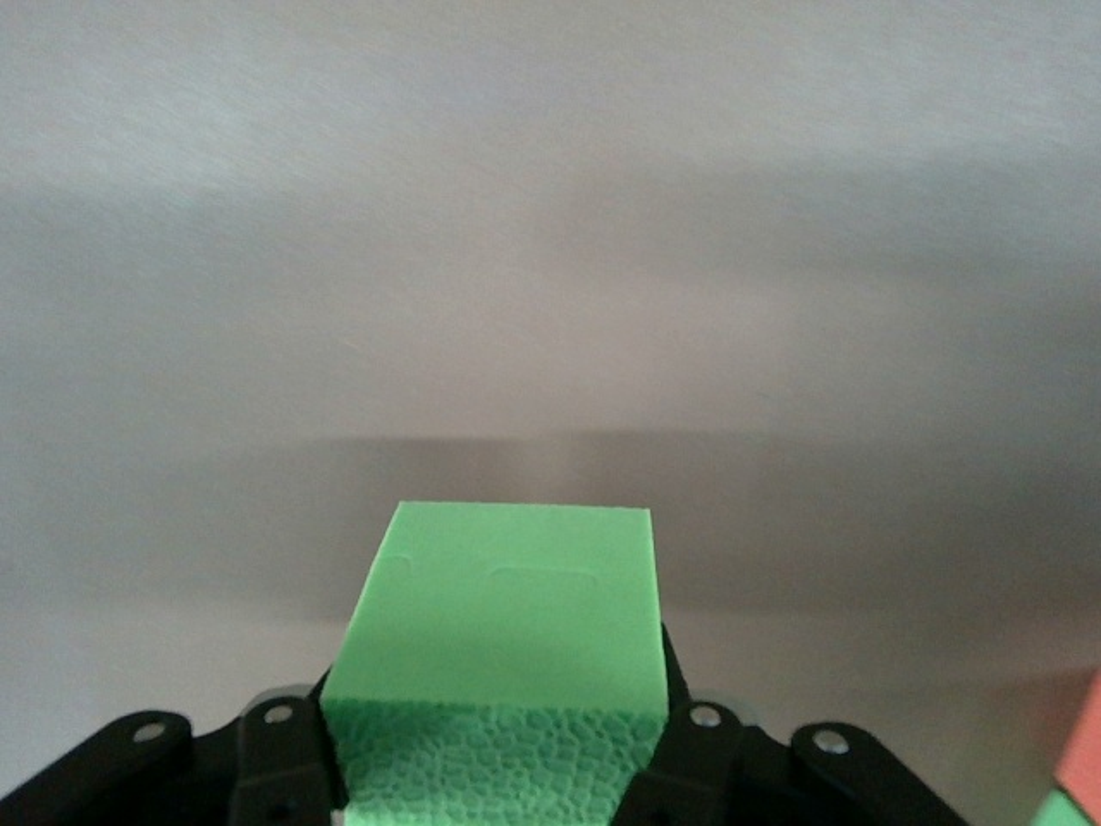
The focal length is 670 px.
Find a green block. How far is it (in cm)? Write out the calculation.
Position in the image: (494, 696)
Edge pixels: (334, 664), (663, 664)
Size in pixels = 663 - 334 = 329 px
True size ≈ 5.8 cm
Depth = focal length × true size / size in pixels = 670 × 5.8 / 329 = 11.8 cm
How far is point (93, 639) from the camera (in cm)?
25.8
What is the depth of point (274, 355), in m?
0.217
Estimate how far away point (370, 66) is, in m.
0.187
